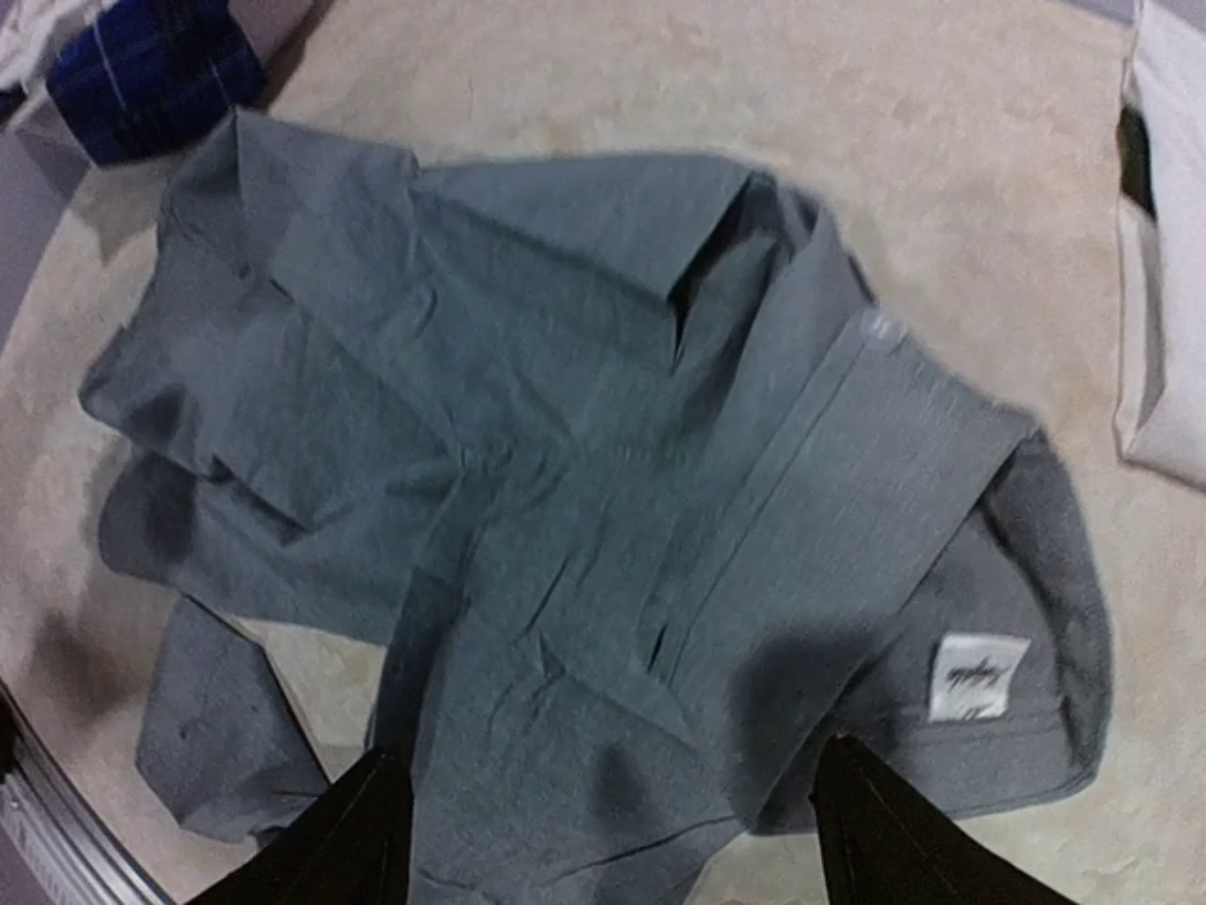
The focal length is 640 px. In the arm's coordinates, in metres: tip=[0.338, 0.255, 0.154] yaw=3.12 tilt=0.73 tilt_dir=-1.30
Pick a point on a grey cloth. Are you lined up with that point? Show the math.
Grey cloth: pixel (585, 432)
Where the gripper would land if lowered straight down: (707, 684)
Offset right in the image ≈ -0.035 m
Offset up in the image ≈ 0.090 m
Image right, in the arm's axes = (cos(yaw), sin(yaw)) = (cos(3.12), sin(3.12)) = (-1.000, 0.022)
Image up, in the arm's axes = (-sin(yaw), cos(yaw)) = (-0.022, -1.000)
Move = offset right * image right + offset up * image up = -0.035 * (-1.000, 0.022) + 0.090 * (-0.022, -1.000) = (0.033, -0.091) m
New position = tip + move = (0.338, 0.255) + (0.033, -0.091) = (0.371, 0.164) m
Distance to move = sqrt(0.033^2 + (-0.091)^2) = 0.097 m
Lined up (within 0.02 m)? 0.097 >= 0.02, so no
